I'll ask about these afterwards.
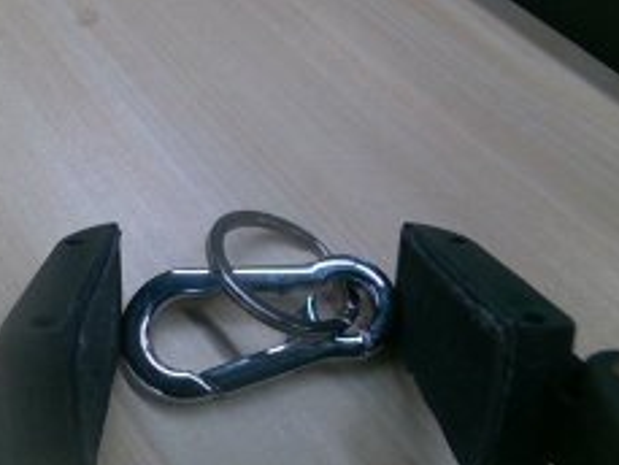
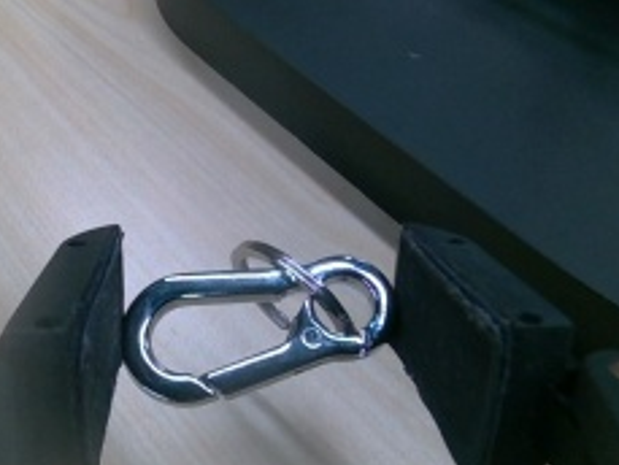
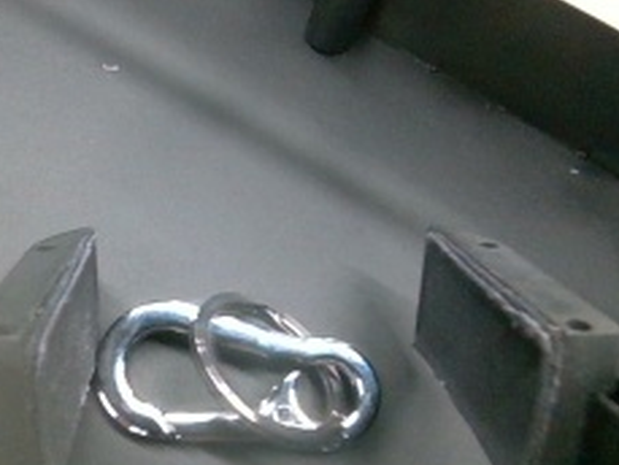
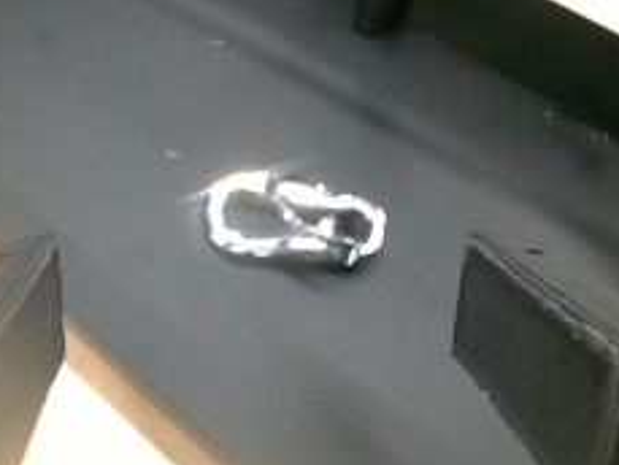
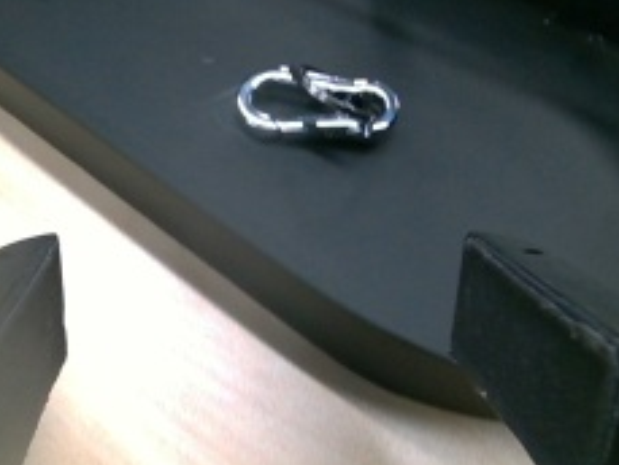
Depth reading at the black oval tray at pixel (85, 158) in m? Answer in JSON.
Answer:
{"result_m": 0.162}
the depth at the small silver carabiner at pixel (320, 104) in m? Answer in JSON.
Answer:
{"result_m": 0.191}
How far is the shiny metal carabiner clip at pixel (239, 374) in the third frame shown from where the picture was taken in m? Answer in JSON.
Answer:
{"result_m": 0.108}
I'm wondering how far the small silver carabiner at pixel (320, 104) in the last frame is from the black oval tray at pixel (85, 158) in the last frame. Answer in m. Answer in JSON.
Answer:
{"result_m": 0.076}
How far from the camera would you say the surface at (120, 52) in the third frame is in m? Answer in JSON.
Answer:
{"result_m": 0.132}
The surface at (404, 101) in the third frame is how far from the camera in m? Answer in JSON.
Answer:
{"result_m": 0.144}
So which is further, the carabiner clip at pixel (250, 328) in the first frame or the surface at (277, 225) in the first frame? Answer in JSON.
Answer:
{"result": "surface at (277, 225) in the first frame"}
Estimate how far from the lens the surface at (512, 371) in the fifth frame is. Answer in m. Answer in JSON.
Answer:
{"result_m": 0.089}
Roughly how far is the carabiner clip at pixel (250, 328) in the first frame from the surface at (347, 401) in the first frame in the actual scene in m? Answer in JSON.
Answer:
{"result_m": 0.023}
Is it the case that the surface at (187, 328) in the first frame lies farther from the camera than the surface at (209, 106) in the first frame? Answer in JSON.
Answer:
{"result": false}
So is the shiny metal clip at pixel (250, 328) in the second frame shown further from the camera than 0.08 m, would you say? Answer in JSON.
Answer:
{"result": true}
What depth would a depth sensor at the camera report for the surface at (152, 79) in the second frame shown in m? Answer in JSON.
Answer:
{"result_m": 0.207}
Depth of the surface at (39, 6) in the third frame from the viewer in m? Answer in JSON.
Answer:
{"result_m": 0.132}
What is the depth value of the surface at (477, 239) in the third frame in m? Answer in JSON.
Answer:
{"result_m": 0.096}
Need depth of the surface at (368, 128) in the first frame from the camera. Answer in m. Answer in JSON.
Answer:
{"result_m": 0.138}
